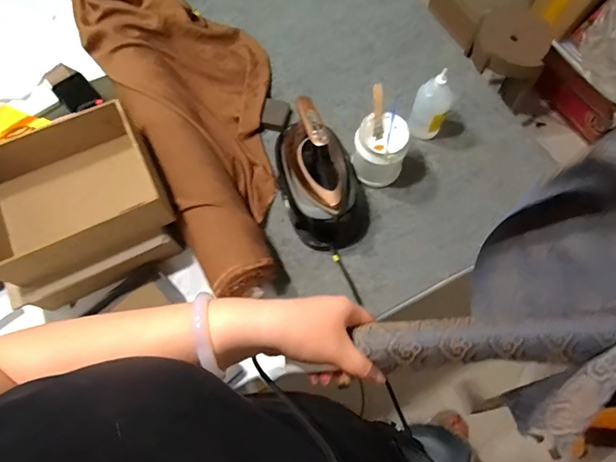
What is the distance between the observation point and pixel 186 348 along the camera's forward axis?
0.371 meters

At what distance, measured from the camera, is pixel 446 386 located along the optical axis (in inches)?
54.57

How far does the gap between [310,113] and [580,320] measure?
0.577 m

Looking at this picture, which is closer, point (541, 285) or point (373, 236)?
point (541, 285)

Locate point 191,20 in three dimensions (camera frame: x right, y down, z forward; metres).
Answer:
(-0.295, -0.538, 1.089)

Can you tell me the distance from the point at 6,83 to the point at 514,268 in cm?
142.9

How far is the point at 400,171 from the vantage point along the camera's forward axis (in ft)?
3.047

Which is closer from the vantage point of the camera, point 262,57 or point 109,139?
point 109,139

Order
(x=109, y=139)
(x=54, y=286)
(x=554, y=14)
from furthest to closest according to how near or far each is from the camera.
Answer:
(x=554, y=14)
(x=109, y=139)
(x=54, y=286)

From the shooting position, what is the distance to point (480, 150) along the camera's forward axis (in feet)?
3.279

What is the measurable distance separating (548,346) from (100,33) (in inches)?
41.60

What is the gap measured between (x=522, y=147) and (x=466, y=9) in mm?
1257

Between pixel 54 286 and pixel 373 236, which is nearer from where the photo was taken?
pixel 54 286

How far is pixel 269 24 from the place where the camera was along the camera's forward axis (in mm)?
1148

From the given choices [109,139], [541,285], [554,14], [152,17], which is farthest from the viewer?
[554,14]

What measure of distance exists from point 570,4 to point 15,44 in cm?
185.7

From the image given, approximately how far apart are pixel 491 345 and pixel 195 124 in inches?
29.72

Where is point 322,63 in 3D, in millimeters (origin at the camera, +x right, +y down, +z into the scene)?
(38, -420, 1047)

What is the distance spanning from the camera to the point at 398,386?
1424mm

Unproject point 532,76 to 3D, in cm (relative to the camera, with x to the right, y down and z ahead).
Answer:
(81.2, -55.8, 145.1)

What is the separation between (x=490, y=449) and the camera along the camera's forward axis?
1380 mm

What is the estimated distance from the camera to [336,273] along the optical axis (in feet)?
2.849

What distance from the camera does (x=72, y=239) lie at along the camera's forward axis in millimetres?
708
